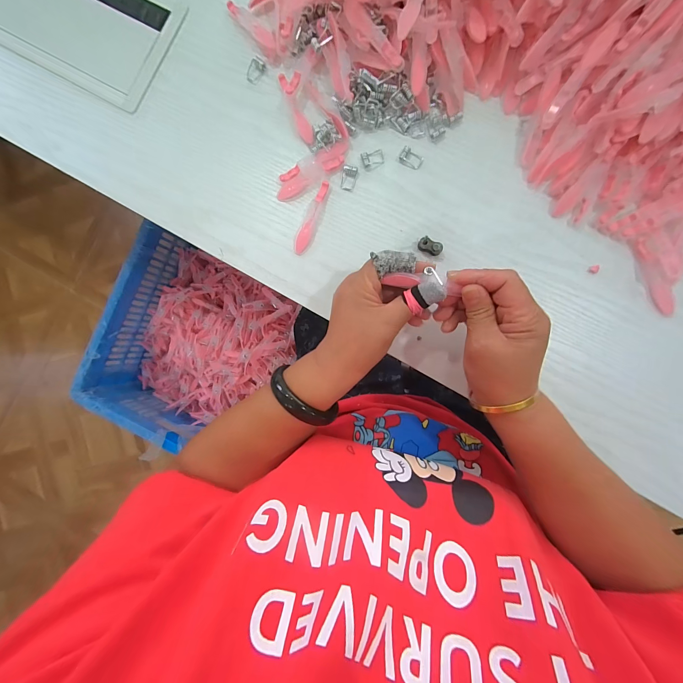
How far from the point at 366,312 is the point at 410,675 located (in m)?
0.211

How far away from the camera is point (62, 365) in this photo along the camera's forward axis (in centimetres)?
122.4

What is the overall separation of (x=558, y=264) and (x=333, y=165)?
24.5 centimetres

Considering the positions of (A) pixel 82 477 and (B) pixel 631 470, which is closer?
(B) pixel 631 470

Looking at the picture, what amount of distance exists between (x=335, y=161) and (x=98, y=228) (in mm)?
1277

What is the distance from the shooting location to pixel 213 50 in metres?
0.330

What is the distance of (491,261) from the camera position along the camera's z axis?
292 mm

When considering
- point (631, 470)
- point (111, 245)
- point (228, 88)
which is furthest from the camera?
point (111, 245)

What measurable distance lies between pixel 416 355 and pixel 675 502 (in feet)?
0.904

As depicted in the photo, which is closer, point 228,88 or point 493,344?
point 493,344

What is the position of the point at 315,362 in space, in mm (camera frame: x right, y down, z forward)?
(-22, 18, 253)

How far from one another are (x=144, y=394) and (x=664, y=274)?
103.1 centimetres

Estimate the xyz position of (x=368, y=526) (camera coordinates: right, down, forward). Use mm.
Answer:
(18, 121, 194)

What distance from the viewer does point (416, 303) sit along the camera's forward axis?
0.238 meters

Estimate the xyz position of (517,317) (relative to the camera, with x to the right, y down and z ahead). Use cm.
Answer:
(12.7, -1.7, 21.3)

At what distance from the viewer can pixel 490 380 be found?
0.222 meters

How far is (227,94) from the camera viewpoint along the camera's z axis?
32.9cm

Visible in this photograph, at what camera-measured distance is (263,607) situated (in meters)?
0.160

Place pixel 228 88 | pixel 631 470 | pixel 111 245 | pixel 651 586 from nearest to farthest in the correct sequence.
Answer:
pixel 651 586 → pixel 631 470 → pixel 228 88 → pixel 111 245

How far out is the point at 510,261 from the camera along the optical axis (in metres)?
0.291

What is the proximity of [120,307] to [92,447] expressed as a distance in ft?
2.629

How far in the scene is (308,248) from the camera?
312 millimetres

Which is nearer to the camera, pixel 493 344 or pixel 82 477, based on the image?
pixel 493 344
